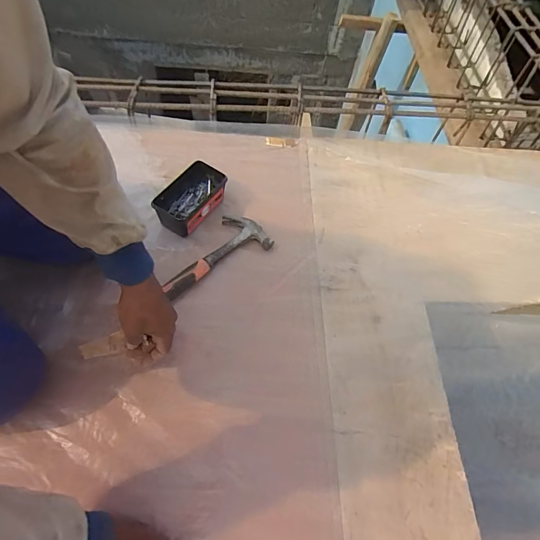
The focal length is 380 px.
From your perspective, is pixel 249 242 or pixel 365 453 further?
pixel 249 242

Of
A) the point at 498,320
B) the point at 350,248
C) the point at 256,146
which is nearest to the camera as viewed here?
the point at 498,320

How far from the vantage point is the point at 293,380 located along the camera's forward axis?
62.2 cm

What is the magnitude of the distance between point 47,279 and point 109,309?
0.411 ft

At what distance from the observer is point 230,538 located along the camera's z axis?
50.9 cm

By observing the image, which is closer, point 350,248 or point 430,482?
point 430,482

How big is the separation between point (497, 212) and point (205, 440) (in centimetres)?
67.0

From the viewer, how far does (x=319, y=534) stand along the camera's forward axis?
0.52 meters

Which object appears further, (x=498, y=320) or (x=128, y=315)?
(x=498, y=320)

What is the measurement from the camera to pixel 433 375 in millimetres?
648

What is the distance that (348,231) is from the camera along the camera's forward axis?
778mm

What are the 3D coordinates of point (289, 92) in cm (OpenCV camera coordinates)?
(4.5, -42.1, 90.1)

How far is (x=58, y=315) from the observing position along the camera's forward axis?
626 millimetres

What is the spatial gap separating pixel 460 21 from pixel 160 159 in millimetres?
1523

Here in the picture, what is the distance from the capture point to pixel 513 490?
1.819 ft

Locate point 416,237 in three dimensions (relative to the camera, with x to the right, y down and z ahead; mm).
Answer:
(298, -66, 771)

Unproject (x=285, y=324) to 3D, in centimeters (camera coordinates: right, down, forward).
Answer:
(2.6, 9.6, 67.0)

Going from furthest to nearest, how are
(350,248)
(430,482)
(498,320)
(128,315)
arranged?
(350,248), (498,320), (430,482), (128,315)

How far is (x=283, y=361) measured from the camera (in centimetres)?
63.5

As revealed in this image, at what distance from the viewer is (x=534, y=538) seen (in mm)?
507

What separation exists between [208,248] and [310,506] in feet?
1.47

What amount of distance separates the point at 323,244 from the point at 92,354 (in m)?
0.45

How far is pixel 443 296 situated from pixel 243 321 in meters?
0.38
